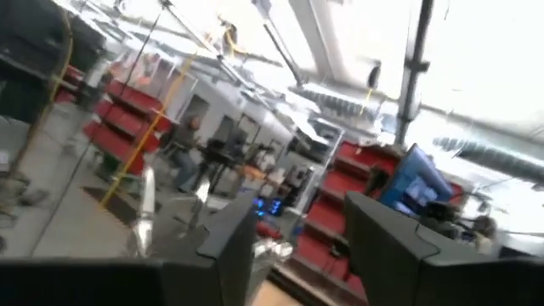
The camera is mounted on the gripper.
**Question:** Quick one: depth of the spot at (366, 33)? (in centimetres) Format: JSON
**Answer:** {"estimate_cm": 330.9}

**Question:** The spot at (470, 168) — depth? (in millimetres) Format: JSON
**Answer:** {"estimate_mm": 4396}

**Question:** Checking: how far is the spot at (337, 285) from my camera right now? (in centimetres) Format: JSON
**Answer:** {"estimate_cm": 245.5}

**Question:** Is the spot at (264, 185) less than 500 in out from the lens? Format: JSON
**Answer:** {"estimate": true}

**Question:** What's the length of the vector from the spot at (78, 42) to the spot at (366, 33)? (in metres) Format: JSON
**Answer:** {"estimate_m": 2.954}

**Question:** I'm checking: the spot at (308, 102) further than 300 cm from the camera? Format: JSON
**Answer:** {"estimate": true}

